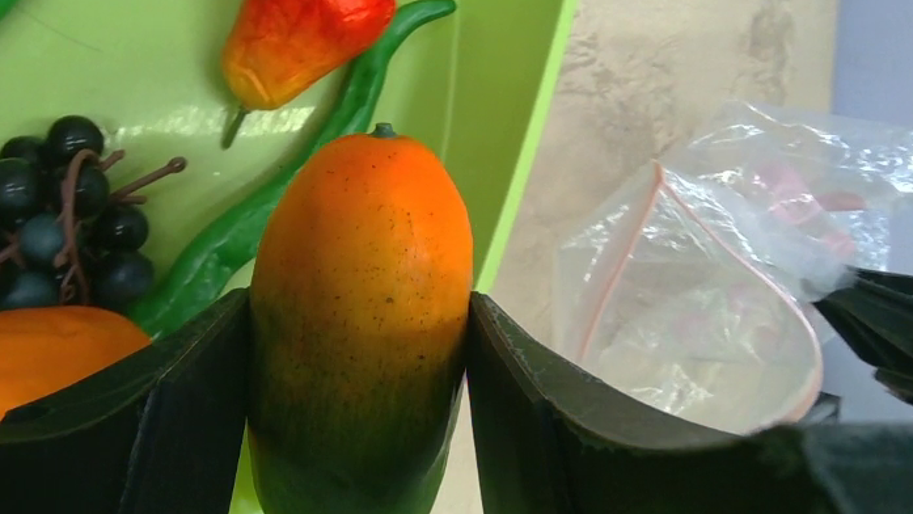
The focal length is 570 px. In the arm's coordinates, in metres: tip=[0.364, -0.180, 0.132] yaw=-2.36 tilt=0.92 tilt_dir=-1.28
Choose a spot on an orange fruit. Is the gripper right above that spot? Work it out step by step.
Orange fruit: pixel (5, 357)
Spot straight below the gripper: (361, 301)
Gap right in the image ≈ -0.079 m
Gap up in the image ≈ -0.014 m
Image right, in the arm's axes = (cos(yaw), sin(yaw)) = (cos(-2.36), sin(-2.36)) = (-0.710, -0.704)
Image up, in the arm's axes = (-sin(yaw), cos(yaw)) = (0.704, -0.710)
Move = gap right × image right + gap up × image up = -0.079 × (-0.710, -0.704) + (-0.014) × (0.704, -0.710) = (0.046, 0.066) m
New position = tip + move = (0.364, -0.180) + (0.046, 0.066) = (0.410, -0.114) m
Distance to move = √(0.046² + 0.066²) = 0.080 m
Lined up (within 0.02 m)? 0.080 ≥ 0.02, so no
